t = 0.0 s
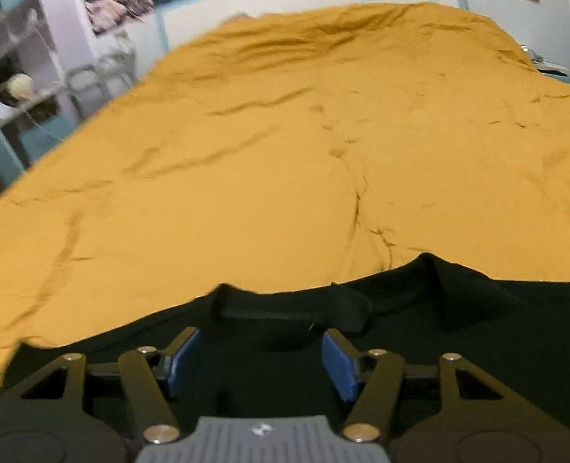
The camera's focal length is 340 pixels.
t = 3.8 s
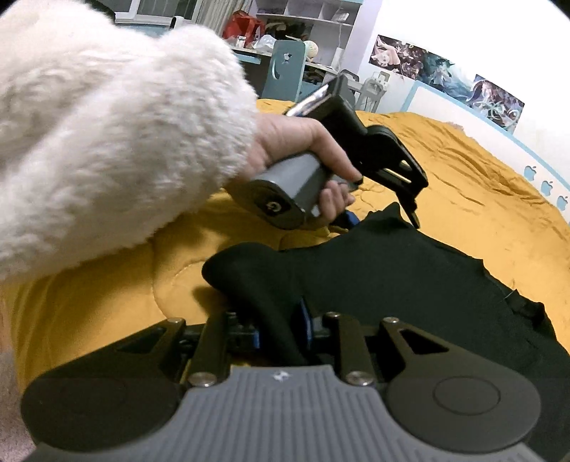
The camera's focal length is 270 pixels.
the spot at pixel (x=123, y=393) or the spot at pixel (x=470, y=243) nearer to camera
the spot at pixel (x=123, y=393)
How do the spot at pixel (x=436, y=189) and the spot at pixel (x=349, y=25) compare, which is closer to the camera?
the spot at pixel (x=436, y=189)
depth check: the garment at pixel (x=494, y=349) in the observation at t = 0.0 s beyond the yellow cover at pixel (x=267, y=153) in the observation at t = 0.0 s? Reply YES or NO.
NO
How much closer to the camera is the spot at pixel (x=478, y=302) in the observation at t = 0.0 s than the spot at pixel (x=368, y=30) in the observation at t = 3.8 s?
1360 mm
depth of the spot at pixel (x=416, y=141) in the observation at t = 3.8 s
1219 mm
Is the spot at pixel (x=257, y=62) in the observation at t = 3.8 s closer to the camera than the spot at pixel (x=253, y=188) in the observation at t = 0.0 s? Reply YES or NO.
NO
